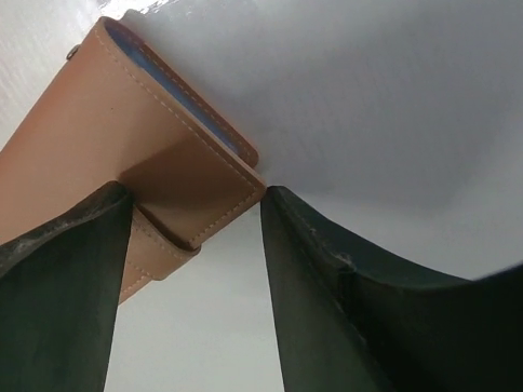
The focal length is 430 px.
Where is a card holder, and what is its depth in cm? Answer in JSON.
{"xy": [117, 116], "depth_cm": 13.6}
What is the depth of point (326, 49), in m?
0.147
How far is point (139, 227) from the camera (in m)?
0.146
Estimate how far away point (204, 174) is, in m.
0.137
